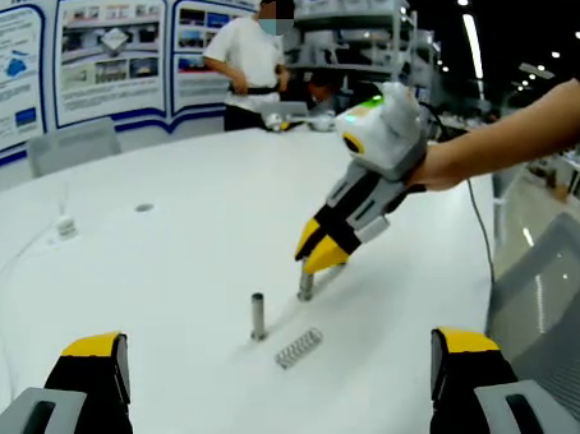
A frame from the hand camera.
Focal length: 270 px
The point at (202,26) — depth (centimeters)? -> 190.1
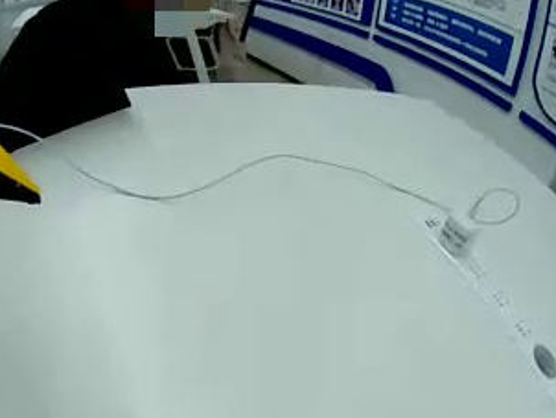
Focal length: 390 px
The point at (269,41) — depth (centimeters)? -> 387.8
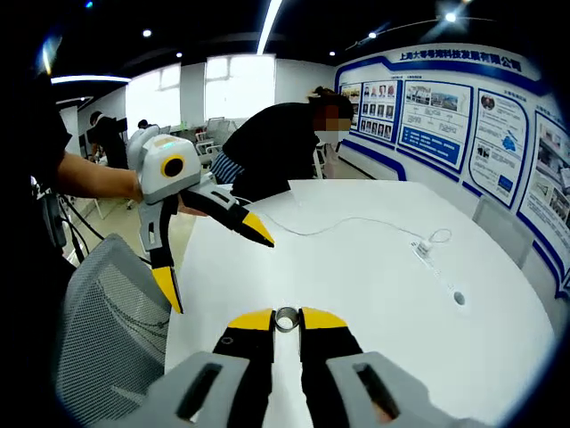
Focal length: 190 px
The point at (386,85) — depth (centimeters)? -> 214.8
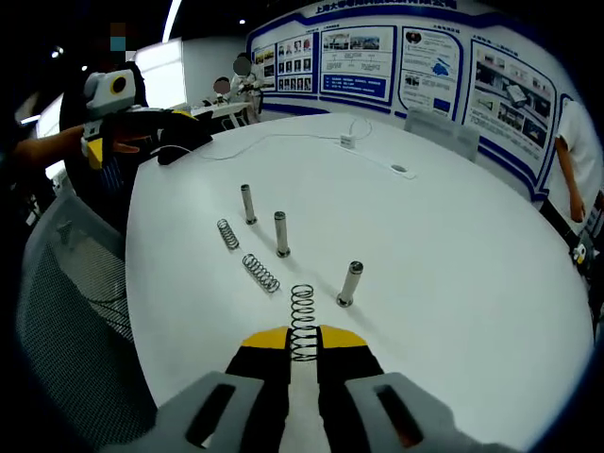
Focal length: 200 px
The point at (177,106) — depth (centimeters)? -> 290.6
